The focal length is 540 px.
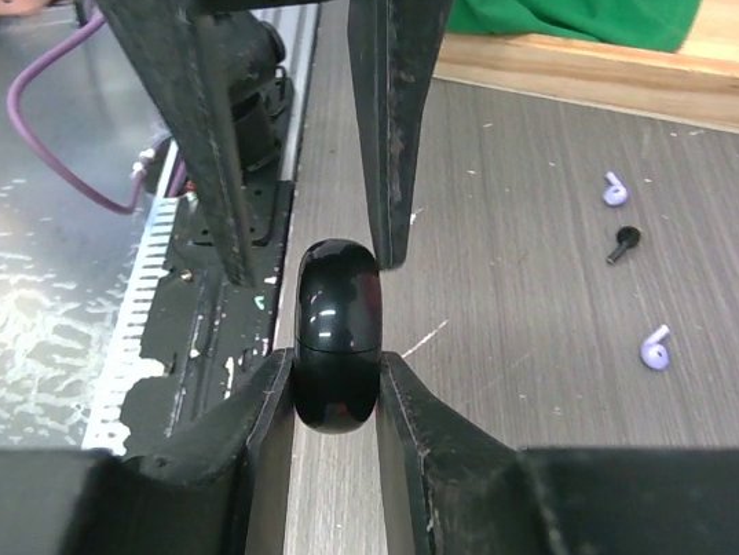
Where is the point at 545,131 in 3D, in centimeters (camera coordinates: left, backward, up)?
(-15.0, -47.4, 12.5)

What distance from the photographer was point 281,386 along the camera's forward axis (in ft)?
0.371

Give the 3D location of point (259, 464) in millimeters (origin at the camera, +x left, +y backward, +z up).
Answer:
(17, -80, -28)

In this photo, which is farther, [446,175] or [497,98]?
[497,98]

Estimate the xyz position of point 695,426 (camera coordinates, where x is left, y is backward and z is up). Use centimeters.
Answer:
(-19.9, -33.4, -9.1)

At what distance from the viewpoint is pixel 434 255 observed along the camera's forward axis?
42.1 centimetres

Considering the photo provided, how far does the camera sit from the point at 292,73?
1.820ft

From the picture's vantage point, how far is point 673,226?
0.409 m

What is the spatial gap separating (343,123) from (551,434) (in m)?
0.327

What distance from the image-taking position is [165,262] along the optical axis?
442 mm

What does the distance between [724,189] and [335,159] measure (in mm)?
310

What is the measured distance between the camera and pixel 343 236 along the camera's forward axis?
441 mm

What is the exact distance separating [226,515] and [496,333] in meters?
0.337

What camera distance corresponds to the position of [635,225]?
41.4 centimetres

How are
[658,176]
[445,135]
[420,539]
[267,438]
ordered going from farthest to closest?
[445,135] > [658,176] > [267,438] > [420,539]

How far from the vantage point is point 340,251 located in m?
0.128

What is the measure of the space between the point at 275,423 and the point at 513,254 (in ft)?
1.115

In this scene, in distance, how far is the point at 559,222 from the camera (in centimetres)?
42.3

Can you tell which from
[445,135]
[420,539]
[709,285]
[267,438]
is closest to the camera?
[420,539]

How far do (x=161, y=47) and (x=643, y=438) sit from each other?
1.122 ft

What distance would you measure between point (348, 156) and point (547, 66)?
0.601ft

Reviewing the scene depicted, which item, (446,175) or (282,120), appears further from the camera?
(282,120)

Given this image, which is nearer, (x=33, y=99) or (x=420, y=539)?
(x=420, y=539)
